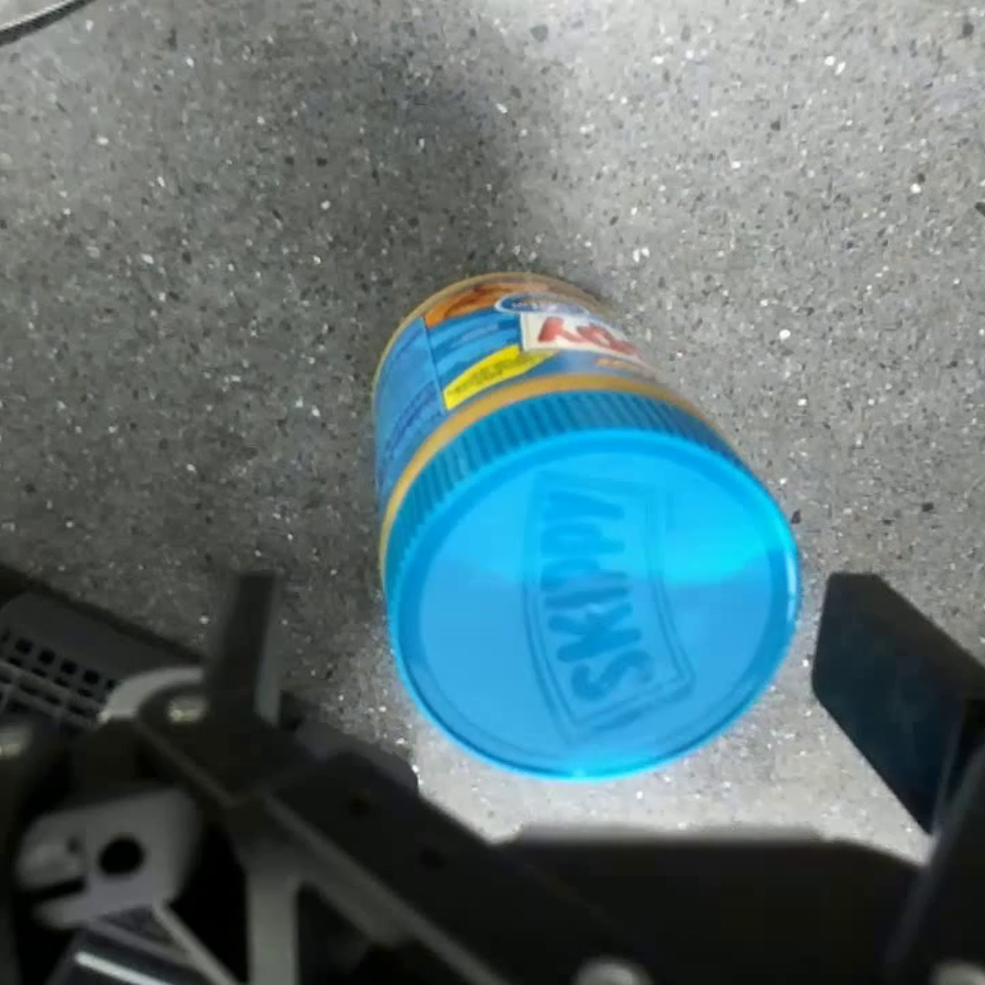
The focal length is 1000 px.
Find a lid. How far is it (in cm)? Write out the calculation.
Position in the image: (588, 562)
Opposite edges: (386, 585), (798, 585)
Apparent size = 798 - 386 = 412 px
Actual size ~ 7.0 cm
Distance = focal length * actual size / apparent size = 1000 * 7.0 / 412 = 17.0 cm
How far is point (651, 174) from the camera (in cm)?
26.5
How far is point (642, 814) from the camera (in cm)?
35.1
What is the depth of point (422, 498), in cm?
17.5
